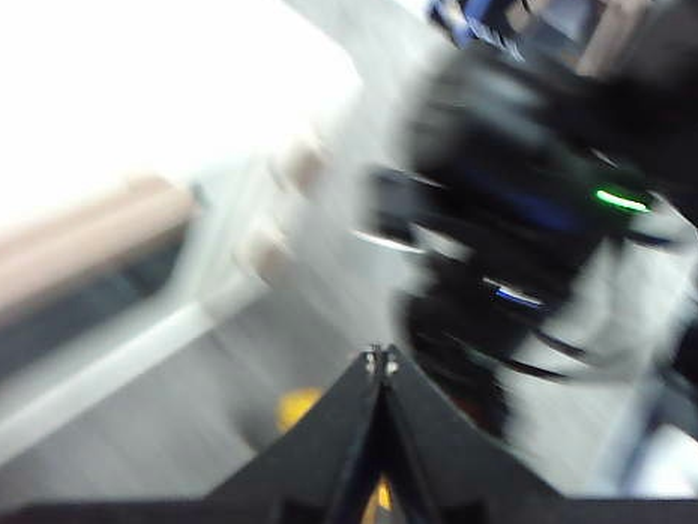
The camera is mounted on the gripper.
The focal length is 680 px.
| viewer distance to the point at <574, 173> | 277 millimetres |
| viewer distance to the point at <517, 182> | 275 millimetres |
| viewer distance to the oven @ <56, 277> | 232 millimetres |
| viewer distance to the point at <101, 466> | 386 millimetres |
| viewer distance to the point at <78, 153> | 248 millimetres |
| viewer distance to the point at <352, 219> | 603 millimetres |
